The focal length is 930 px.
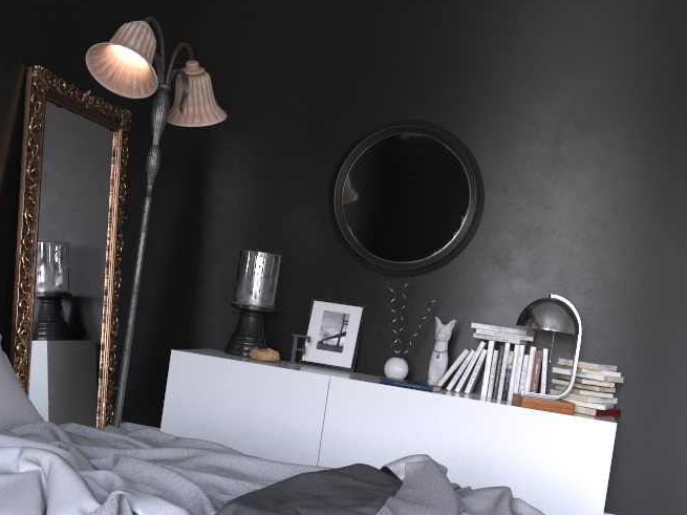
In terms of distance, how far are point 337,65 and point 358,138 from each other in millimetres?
482

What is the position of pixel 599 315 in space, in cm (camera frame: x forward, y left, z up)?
(524, -144, -33)

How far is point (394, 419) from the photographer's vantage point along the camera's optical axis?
15.8ft

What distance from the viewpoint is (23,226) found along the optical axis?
4.41m

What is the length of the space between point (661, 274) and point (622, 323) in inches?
13.4

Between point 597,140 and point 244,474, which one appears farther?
point 597,140

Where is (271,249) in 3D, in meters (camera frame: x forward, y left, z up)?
(5.74, 0.45, 0.05)

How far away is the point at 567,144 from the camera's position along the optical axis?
17.6 ft

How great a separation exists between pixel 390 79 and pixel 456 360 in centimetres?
176

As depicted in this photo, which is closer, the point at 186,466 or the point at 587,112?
the point at 186,466

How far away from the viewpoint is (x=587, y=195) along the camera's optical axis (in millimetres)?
5314

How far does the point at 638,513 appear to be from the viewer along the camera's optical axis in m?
5.10

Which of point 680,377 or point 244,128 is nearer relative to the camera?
point 680,377

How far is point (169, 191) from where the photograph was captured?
19.5ft

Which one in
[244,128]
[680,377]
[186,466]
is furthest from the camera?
[244,128]

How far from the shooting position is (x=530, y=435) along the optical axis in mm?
4638

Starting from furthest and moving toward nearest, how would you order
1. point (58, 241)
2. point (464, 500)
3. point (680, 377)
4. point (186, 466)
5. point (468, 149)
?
point (468, 149), point (680, 377), point (58, 241), point (464, 500), point (186, 466)

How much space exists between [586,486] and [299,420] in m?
1.51

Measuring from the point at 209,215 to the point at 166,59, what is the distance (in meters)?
1.00

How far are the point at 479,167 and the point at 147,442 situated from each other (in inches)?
115

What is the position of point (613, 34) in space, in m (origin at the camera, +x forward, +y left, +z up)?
(5.36, -1.51, 1.25)

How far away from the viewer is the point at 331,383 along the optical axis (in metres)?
4.90

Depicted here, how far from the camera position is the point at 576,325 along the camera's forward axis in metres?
4.68
